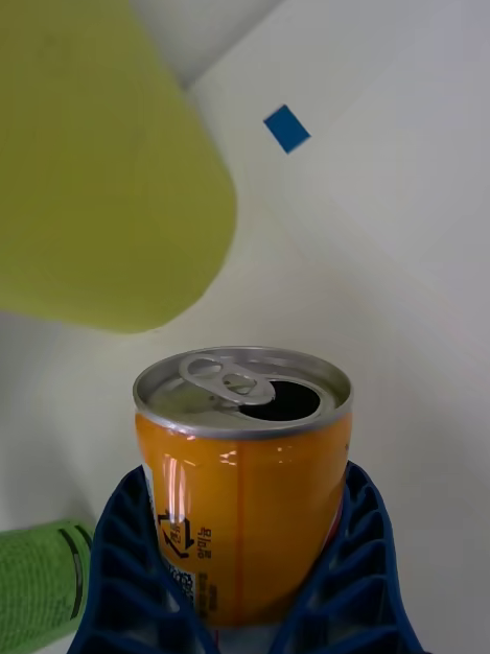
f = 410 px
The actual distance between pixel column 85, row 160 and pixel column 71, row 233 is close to 31 millimetres.
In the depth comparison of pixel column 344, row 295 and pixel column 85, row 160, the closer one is pixel column 85, row 160.
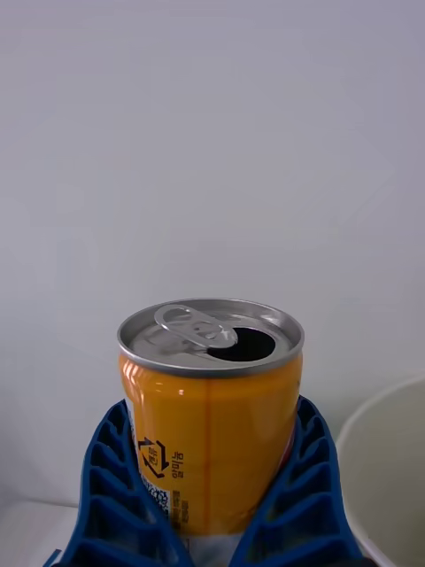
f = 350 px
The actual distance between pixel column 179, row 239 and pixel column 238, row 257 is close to 69 millimetres.
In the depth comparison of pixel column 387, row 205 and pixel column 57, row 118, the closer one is pixel column 387, row 205.
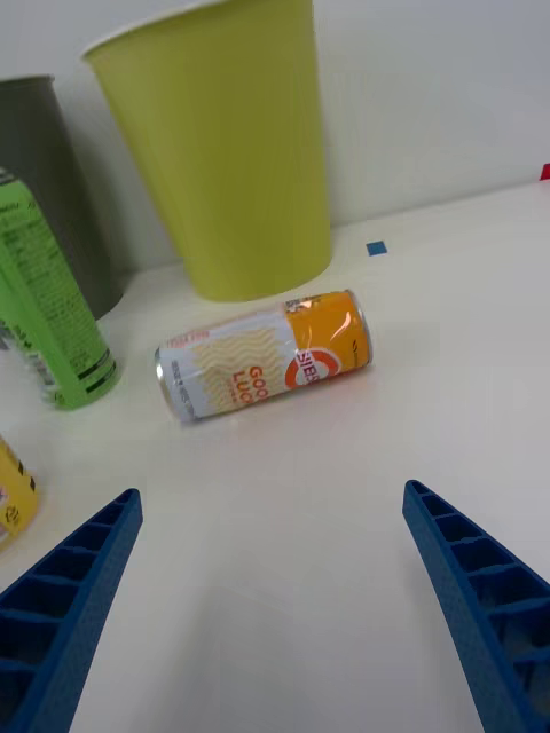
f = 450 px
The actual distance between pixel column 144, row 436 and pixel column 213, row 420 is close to 48 millimetres.
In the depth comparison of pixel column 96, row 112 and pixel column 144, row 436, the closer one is pixel column 144, row 436.
